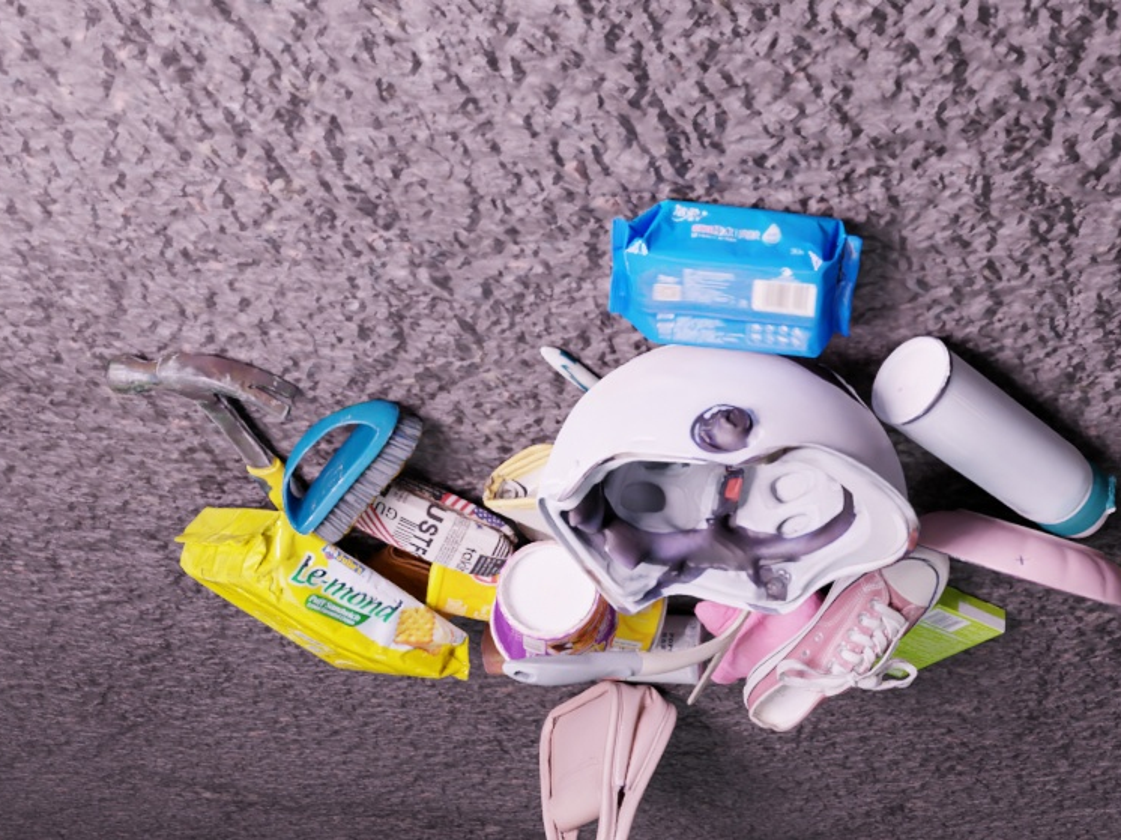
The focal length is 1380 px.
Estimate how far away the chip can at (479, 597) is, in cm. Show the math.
Opposite edges: (426, 591), (662, 628)
True size across the line of sight ≈ 22.0 cm
Size in the image = √((662 − 426)² + (628 − 591)²) = 239 px
Distance from the camera = focal length × true size ÷ size in the image = 1380 × 22.0 ÷ 239 = 127.0 cm
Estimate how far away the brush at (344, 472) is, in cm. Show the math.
Opposite edges: (395, 403), (290, 525)
True size across the line of sight ≈ 12.6 cm
Size in the image = √((395 − 290)² + (525 − 403)²) = 161 px
Distance from the camera = focal length × true size ÷ size in the image = 1380 × 12.6 ÷ 161 = 108.0 cm
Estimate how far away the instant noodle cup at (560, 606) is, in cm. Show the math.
Opposite edges: (489, 618), (616, 617)
True size across the line of sight ≈ 10.8 cm
Size in the image = √((616 − 489)² + (618 − 617)²) = 127 px
Distance from the camera = focal length × true size ÷ size in the image = 1380 × 10.8 ÷ 127 = 117.4 cm
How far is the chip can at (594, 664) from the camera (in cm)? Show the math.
Opposite edges: (504, 664), (705, 661)
True size across the line of sight ≈ 19.9 cm
Size in the image = √((705 − 504)² + (664 − 661)²) = 201 px
Distance from the camera = focal length × true size ÷ size in the image = 1380 × 19.9 ÷ 201 = 136.6 cm
